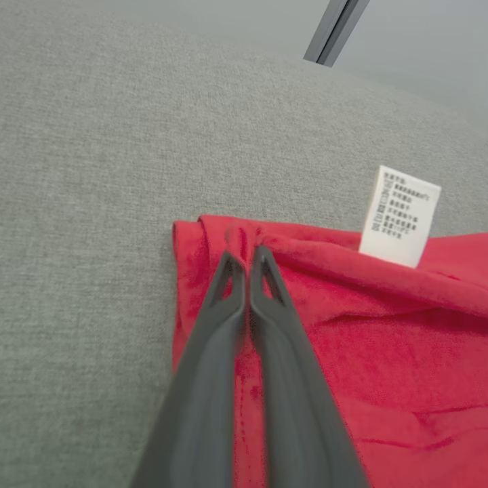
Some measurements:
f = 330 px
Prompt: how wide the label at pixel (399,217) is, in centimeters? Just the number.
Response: 2.4

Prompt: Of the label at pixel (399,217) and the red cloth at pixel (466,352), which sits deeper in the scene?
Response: red cloth

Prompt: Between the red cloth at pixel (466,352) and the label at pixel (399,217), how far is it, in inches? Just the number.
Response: 3.5

